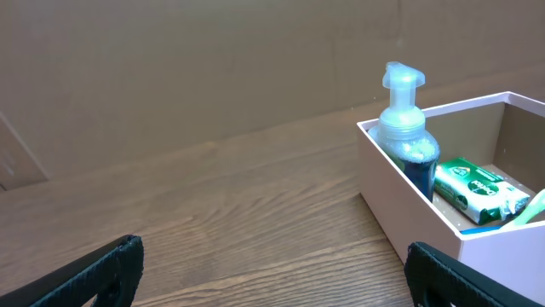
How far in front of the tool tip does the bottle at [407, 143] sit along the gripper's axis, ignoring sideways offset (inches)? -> Approx. 6.6 in.
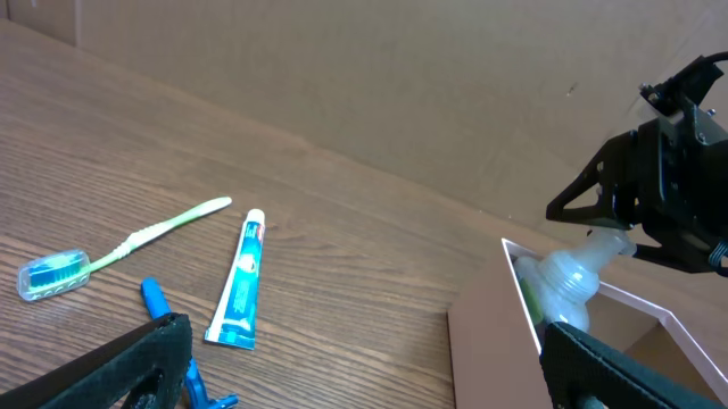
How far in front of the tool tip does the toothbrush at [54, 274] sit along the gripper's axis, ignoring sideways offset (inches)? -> Approx. 4.7 in.
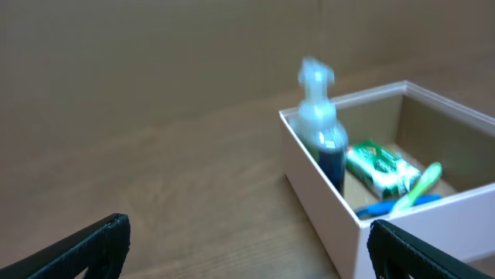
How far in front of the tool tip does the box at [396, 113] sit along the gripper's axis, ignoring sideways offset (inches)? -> Approx. 10.6 in.
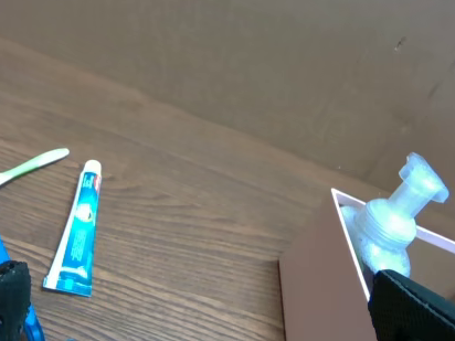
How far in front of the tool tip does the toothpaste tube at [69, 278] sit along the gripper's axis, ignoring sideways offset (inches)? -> Approx. 4.8 in.
